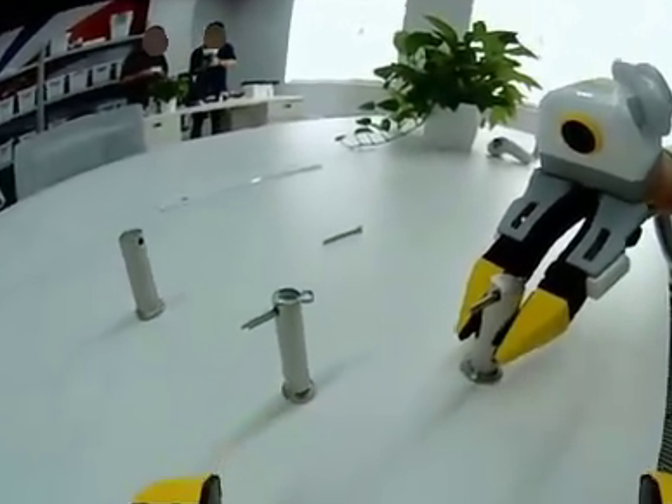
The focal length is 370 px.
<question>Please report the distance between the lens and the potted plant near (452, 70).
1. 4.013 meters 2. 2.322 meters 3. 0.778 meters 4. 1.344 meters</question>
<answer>3</answer>
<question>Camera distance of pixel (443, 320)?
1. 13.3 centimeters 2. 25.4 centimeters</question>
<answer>2</answer>
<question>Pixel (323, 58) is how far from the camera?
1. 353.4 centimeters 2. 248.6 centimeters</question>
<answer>1</answer>
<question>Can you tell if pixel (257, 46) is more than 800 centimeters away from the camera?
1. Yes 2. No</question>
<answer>2</answer>
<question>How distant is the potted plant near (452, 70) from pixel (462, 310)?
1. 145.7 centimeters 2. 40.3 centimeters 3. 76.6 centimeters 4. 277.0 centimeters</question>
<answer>3</answer>
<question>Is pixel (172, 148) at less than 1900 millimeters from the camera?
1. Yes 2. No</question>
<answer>1</answer>
